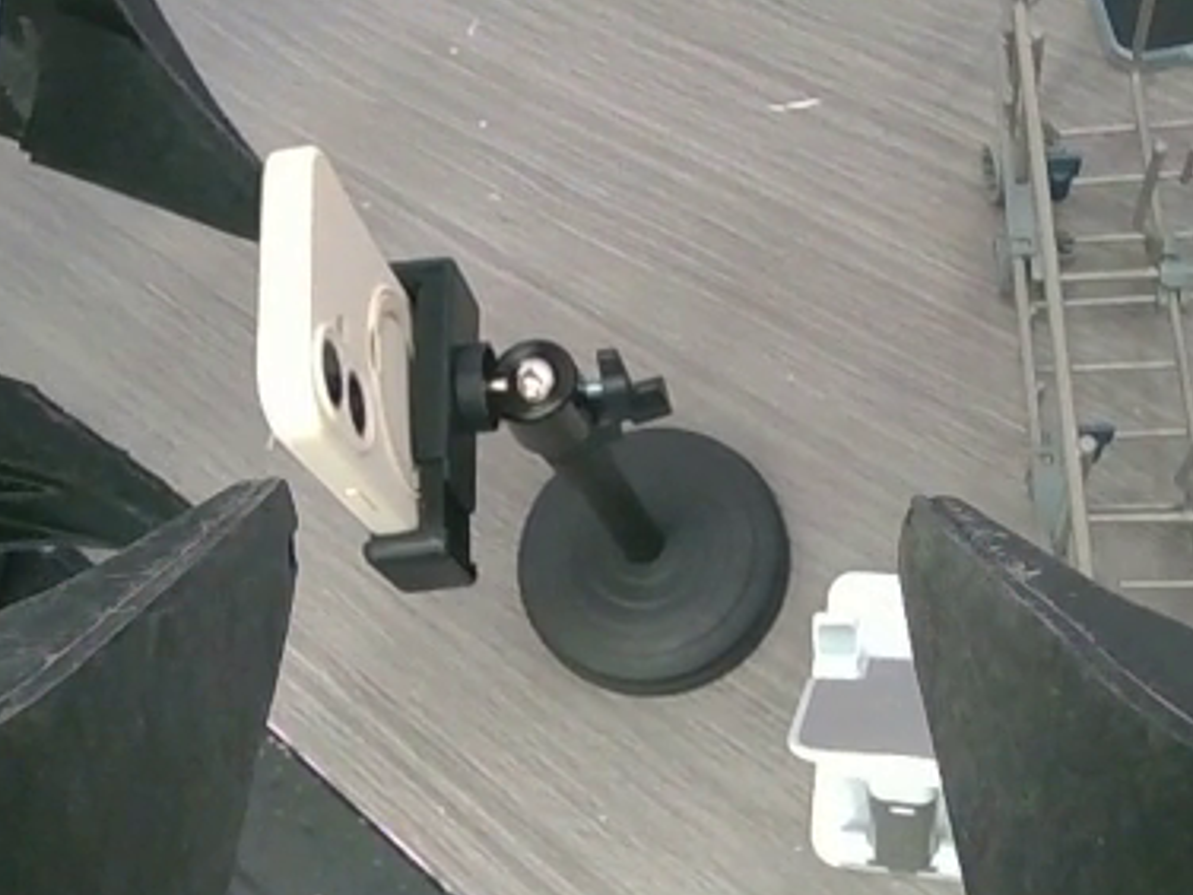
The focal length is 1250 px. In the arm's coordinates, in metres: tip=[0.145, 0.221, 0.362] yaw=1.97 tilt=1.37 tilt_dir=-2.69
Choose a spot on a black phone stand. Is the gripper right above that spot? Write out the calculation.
Black phone stand: at (655, 550)
Spot straight below the gripper: (824, 862)
Gap right in the image ~ -0.057 m
Gap up in the image ~ 0.116 m
Image right, in the arm's axes = (cos(yaw), sin(yaw)) = (cos(1.97), sin(1.97)) = (-0.389, 0.921)
Image up, in the arm's axes = (-sin(yaw), cos(yaw)) = (-0.921, -0.389)
Move = gap right * image right + gap up * image up = -0.057 * (-0.389, 0.921) + 0.116 * (-0.921, -0.389) = (-0.085, -0.098) m
New position = tip + move = (0.145, 0.221) + (-0.085, -0.098) = (0.060, 0.123) m
Distance to move = sqrt((-0.085)**2 + (-0.098)**2) = 0.130 m
Lined up (within 0.02 m)? 0.130 >= 0.02, so no
